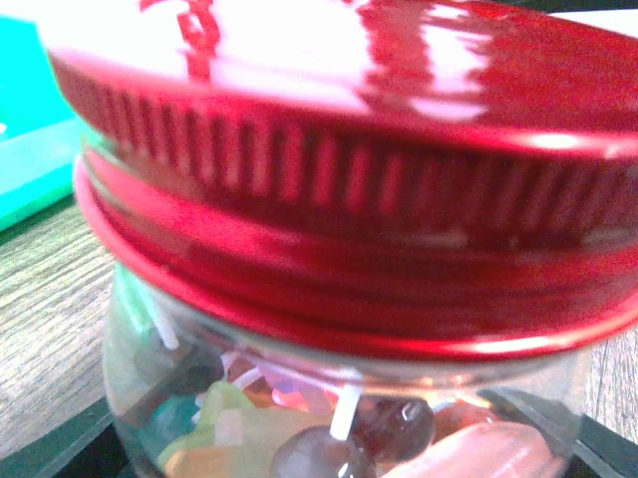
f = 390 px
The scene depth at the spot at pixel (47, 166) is 7.4 inches.
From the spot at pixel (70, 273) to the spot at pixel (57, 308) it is 0.9 inches.
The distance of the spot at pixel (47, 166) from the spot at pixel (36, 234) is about 1.6 inches.
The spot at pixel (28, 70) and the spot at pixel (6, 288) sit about 6.5 inches from each other.
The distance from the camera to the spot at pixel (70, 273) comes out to 7.3 inches.
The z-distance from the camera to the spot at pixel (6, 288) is 6.9 inches.
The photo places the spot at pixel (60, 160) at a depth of 7.6 inches.
